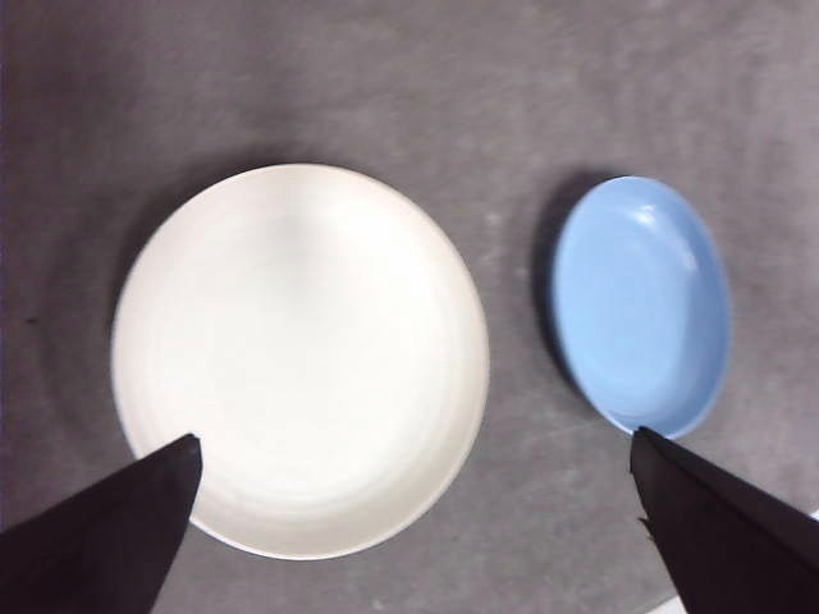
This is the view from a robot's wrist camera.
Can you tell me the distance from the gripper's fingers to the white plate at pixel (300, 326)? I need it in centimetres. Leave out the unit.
21.2

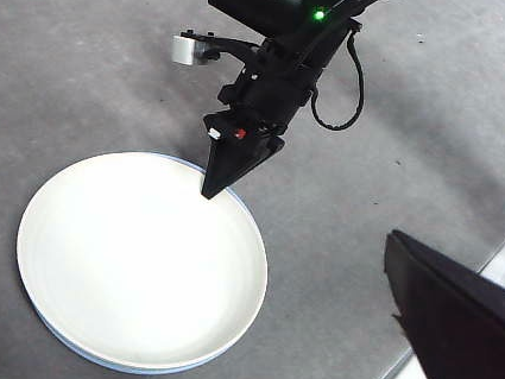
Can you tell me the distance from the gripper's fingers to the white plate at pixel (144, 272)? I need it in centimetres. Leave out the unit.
34.8

